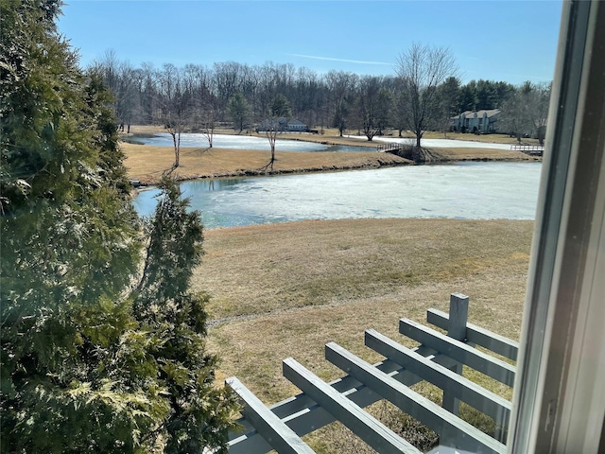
What's the distance from my viewpoint to the white wooden slat at column 440, row 376? In m, please. Answer in a sentence.

The depth is 3.94m.

Kindly provide the distance between the white wooden slat at column 440, row 376 and the wooden post at column 458, row 335. In m, please. Tell me briefly.

Looks like 0.58m.

i need the depth for the wooden post at column 458, row 335
In m, please. Tell me briefly.

4.43m.

